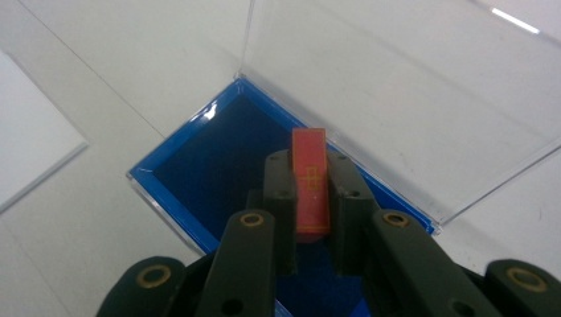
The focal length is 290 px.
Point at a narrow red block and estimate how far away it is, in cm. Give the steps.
Pixel: (308, 138)
Edge pixels: (308, 128), (312, 240)
Size in the image = sqrt((312 - 308)^2 + (240 - 128)^2) = 112 px
Real size ≈ 3.7 cm
Depth = focal length * real size / size in the image = 290 * 3.7 / 112 = 9.6 cm
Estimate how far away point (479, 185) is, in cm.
16.2
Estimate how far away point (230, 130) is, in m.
0.159
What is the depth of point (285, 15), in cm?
21.5
